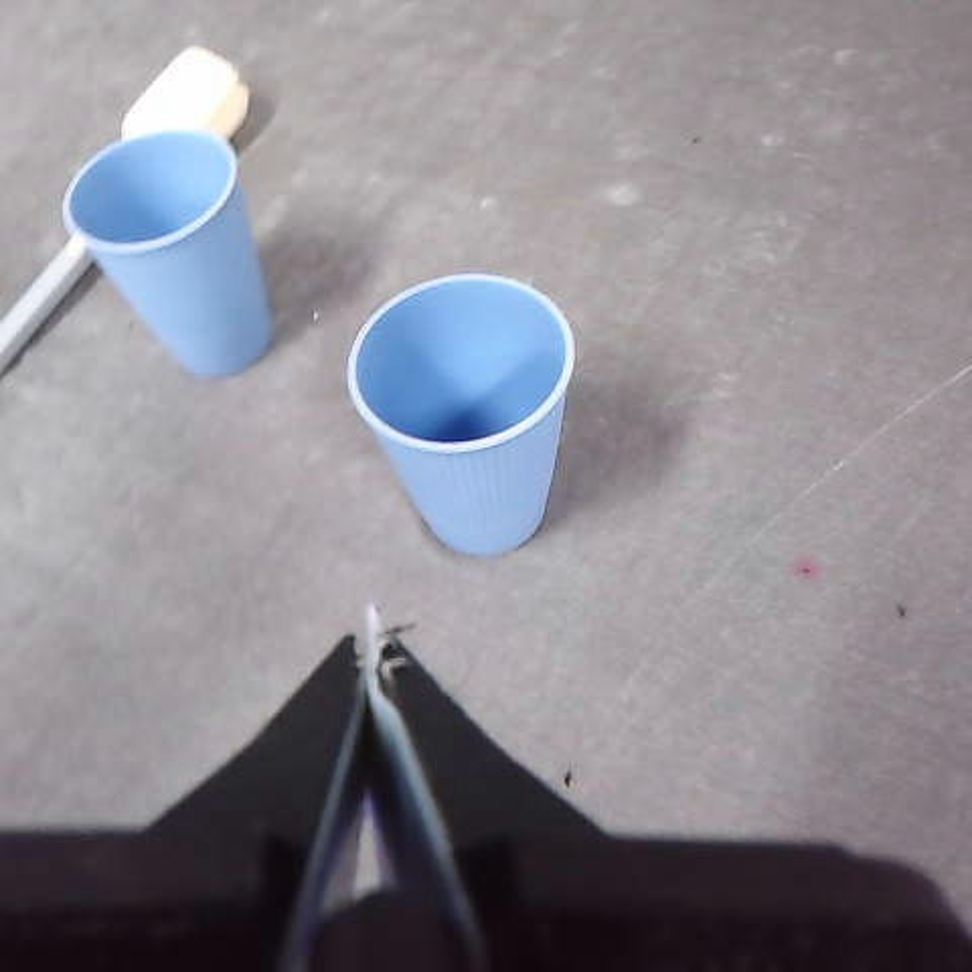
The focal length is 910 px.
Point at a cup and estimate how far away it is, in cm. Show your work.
Location: (462, 363)
Edge pixels: (429, 527), (477, 275)
Apparent size = sqrt((477 - 429)^2 + (527 - 275)^2) = 257 px
True size: about 10.8 cm
Distance from the camera = focal length * true size / apparent size = 910 * 10.8 / 257 = 38.2 cm
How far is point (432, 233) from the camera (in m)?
0.52
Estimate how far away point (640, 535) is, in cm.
40.0
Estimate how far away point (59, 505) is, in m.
0.47
